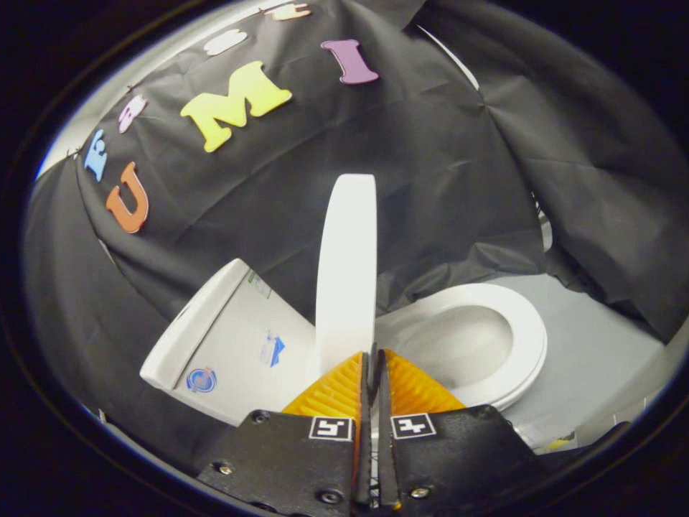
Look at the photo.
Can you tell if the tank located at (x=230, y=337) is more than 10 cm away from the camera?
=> yes
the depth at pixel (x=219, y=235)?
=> around 87.2 cm
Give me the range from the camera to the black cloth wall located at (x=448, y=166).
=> around 83.5 cm
